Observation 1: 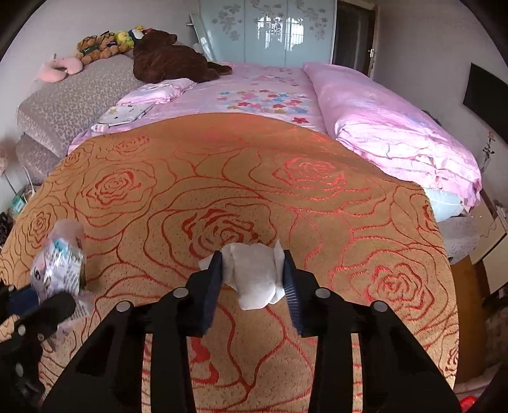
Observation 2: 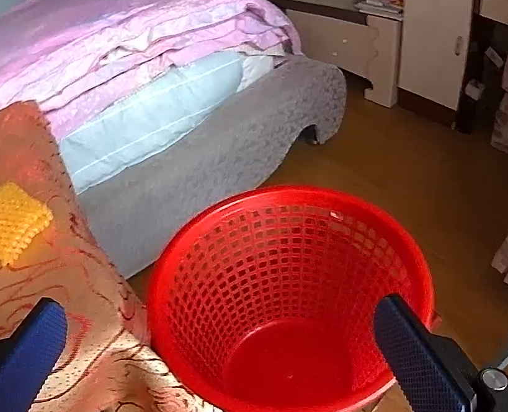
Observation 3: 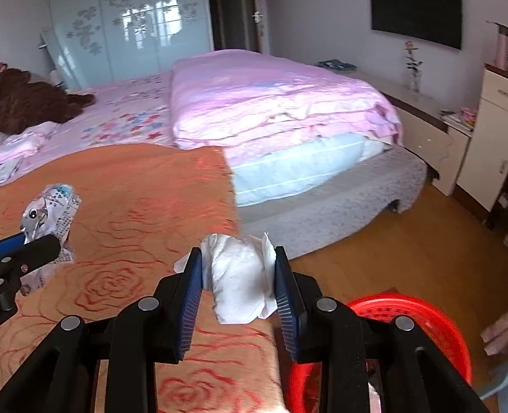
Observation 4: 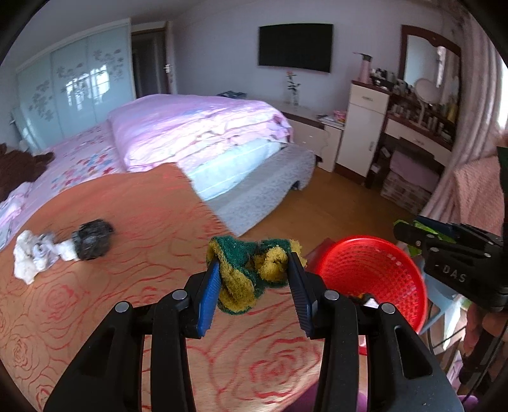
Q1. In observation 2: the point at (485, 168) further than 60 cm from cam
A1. Yep.

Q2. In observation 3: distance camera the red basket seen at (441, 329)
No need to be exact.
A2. 23 cm.

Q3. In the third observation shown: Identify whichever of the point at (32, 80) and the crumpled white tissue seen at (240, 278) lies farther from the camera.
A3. The point at (32, 80).

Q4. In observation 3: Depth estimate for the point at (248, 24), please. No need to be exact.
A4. 324 cm.

